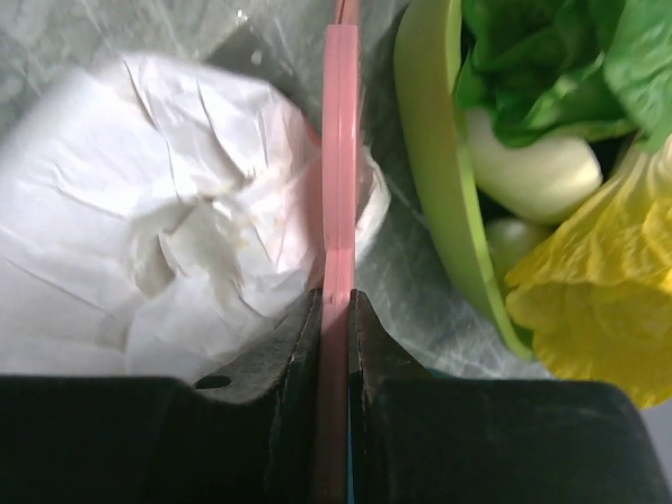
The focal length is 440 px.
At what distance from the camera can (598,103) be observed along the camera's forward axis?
163 millimetres

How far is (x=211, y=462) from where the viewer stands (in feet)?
0.167

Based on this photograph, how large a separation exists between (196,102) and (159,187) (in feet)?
0.084

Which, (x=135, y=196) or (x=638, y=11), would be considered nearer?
(x=135, y=196)

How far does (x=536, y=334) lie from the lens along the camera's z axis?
0.289 m

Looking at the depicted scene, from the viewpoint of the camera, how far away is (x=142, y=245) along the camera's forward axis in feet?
0.437

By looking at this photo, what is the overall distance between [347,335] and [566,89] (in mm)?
127

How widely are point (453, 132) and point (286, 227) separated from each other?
108 mm

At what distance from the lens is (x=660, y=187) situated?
0.222m

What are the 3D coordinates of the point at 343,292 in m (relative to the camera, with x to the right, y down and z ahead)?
(0.002, 0.012, 0.130)

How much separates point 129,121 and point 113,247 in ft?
0.113

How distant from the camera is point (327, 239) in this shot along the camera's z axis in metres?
0.132

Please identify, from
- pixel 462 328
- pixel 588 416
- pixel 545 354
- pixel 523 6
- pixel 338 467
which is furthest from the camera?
pixel 462 328

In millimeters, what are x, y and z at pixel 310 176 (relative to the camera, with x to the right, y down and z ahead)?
(-8, -25, 145)

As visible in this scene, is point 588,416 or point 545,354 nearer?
point 588,416

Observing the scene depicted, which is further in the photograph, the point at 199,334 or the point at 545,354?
the point at 545,354

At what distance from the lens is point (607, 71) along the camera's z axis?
0.504ft

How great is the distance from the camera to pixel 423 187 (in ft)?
0.912

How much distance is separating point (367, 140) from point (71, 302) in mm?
201

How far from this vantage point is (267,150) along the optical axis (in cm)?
13.3

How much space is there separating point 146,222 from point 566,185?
8.84 inches

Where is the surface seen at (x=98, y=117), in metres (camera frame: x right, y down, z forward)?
(-0.059, -0.034, 0.112)

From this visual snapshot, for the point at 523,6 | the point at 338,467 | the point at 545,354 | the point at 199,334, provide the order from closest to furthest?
1. the point at 338,467
2. the point at 199,334
3. the point at 523,6
4. the point at 545,354
